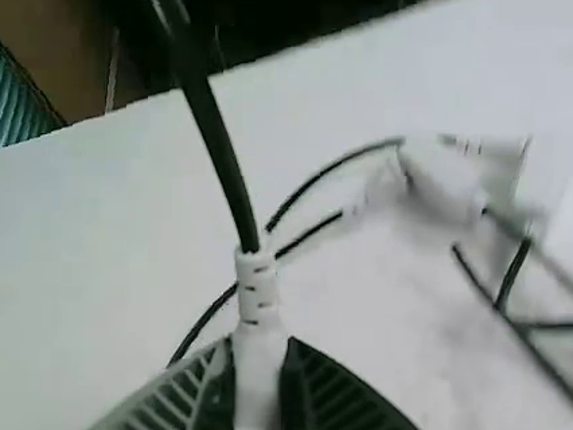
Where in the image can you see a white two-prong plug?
(257, 389)

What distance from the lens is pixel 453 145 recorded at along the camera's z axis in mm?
348

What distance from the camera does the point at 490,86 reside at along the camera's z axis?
36.7 centimetres

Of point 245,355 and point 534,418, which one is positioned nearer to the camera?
point 245,355

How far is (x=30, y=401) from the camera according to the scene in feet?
1.048

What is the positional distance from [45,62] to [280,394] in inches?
43.79

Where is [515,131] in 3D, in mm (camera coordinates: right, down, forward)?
(127, -46, 341)

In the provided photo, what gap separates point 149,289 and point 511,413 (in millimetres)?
200

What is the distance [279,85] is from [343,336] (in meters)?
0.199

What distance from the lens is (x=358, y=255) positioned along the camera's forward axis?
0.320 m

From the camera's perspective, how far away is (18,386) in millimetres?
328

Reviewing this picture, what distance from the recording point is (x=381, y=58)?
410 mm

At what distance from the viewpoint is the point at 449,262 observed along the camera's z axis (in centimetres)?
30.3

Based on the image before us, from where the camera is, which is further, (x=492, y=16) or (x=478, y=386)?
(x=492, y=16)

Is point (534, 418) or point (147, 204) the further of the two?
point (147, 204)

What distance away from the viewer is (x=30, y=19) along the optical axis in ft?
3.563

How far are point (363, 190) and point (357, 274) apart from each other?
5.7cm

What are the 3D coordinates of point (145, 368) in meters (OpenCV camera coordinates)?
(-0.074, 0.081, 0.313)
